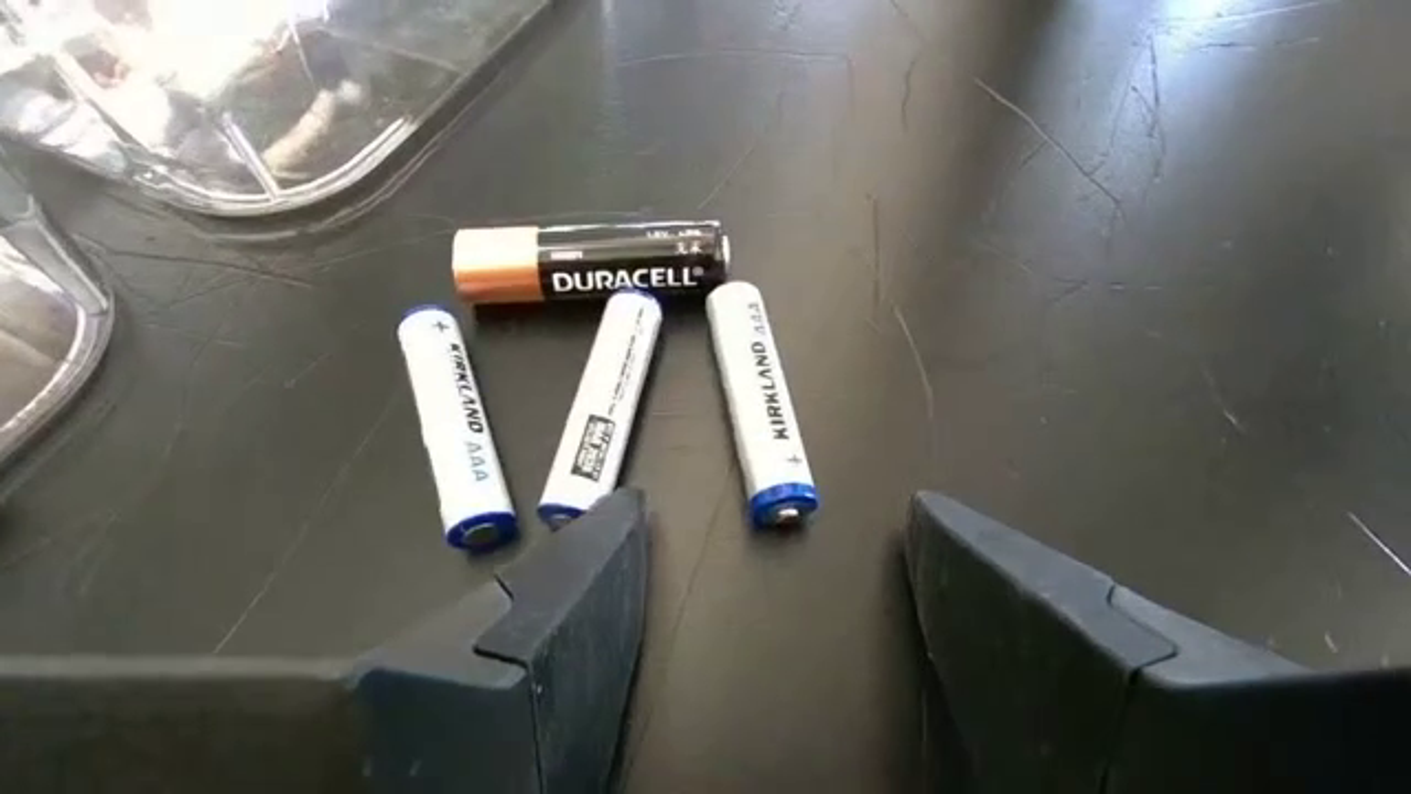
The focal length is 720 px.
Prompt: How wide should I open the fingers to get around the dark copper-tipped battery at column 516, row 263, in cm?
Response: That'd be about 1.3 centimeters.

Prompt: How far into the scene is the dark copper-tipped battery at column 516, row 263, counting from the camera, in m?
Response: The depth is 0.125 meters.

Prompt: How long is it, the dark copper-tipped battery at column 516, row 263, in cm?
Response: 4.8 centimeters.

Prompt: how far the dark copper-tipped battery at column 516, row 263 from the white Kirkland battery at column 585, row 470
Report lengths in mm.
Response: Best guess: 42 millimeters.

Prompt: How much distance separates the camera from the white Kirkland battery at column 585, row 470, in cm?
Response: 10.7 centimeters, roughly.

